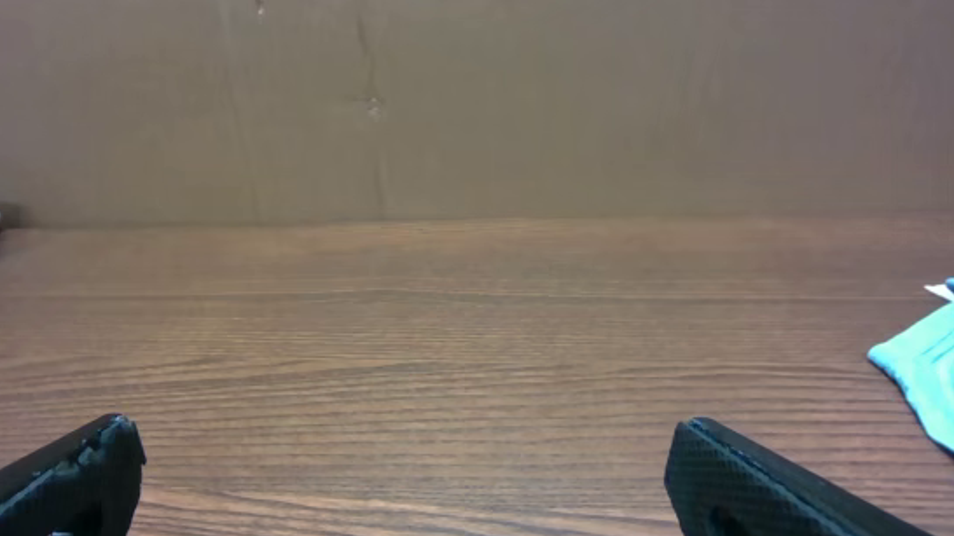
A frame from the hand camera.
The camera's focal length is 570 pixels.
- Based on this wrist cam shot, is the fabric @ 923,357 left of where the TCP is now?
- No.
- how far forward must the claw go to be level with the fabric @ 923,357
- 0.230m.
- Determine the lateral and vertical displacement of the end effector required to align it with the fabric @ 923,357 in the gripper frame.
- Right: 0.335m / down: 0.150m.
